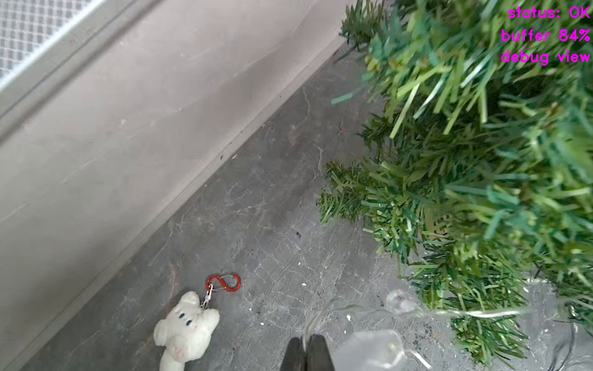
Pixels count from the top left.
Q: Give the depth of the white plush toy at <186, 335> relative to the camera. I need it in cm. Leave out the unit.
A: 34.4
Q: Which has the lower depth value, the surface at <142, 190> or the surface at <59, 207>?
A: surface at <59, 207>
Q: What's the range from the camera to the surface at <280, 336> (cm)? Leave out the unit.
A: 35.3
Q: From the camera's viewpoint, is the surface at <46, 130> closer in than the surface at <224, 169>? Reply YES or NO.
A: YES
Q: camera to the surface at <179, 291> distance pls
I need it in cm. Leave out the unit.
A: 40.8
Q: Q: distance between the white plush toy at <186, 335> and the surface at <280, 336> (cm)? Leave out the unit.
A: 11.7
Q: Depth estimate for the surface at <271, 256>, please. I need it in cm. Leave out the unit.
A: 39.5
